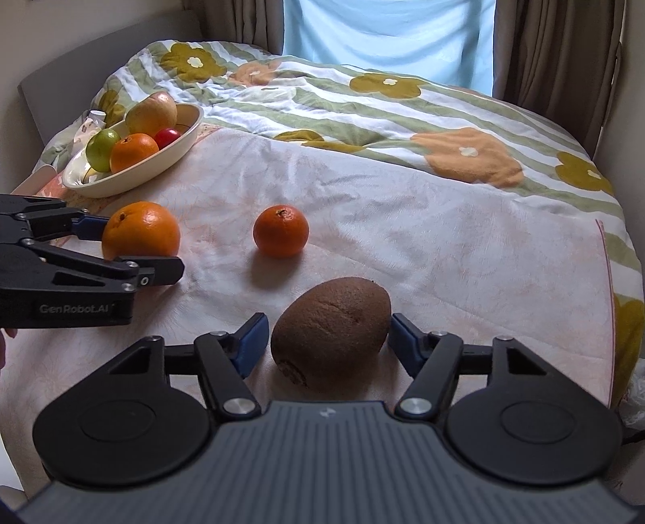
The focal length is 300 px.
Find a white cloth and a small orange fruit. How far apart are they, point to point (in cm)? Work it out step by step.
White cloth: at (471, 263), depth ≈ 19.2 cm
Small orange fruit: at (281, 230), depth ≈ 18.8 cm
Offset across the image ≈ 13.1 cm
Depth offset = 19.2 − 18.8 = 0.4 cm
Total distance = √(offset across the image² + depth offset²) = √(13.1² + 0.4²) = 13.1 cm
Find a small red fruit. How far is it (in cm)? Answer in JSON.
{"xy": [166, 135], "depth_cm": 29.5}
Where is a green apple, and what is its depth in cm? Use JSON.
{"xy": [99, 146], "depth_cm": 26.3}
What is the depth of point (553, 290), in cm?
16.7
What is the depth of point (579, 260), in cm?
17.9
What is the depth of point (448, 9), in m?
0.952
